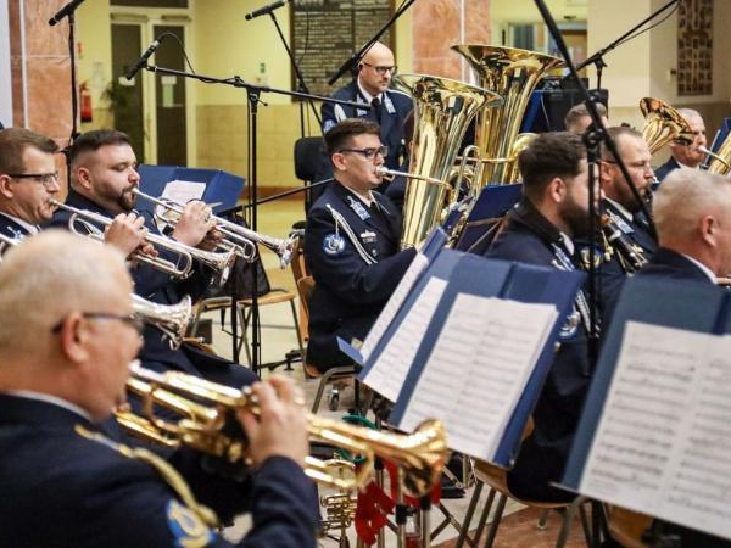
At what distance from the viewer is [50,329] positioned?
2095mm

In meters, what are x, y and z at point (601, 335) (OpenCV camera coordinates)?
(0.57, 0.15, 3.27)

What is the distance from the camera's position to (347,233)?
537cm

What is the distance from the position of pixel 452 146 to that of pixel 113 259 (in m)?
3.54

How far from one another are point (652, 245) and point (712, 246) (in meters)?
1.42

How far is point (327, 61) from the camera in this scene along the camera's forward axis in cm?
1547

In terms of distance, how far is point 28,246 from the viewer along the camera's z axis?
214 centimetres

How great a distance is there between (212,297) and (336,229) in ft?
5.19

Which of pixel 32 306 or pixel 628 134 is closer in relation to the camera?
pixel 32 306

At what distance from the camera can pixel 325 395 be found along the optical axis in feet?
23.2

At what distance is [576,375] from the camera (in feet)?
12.6

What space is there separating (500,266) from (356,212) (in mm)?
2492

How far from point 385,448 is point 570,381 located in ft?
5.19

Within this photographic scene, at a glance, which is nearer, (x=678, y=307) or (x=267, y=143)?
(x=678, y=307)

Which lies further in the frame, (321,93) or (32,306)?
(321,93)

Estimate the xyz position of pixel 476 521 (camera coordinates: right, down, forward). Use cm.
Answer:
(43, 95, 512)

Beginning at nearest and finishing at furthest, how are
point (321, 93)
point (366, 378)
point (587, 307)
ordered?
point (366, 378)
point (587, 307)
point (321, 93)

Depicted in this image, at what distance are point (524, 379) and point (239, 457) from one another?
2.36ft

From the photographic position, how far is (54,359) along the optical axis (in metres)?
2.12

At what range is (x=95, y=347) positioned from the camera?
2121mm

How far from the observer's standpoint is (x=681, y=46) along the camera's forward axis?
44.2 ft

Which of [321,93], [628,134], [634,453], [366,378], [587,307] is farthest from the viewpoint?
[321,93]

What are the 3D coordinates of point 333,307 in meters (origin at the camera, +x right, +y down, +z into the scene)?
(-0.13, 0.14, 5.43)
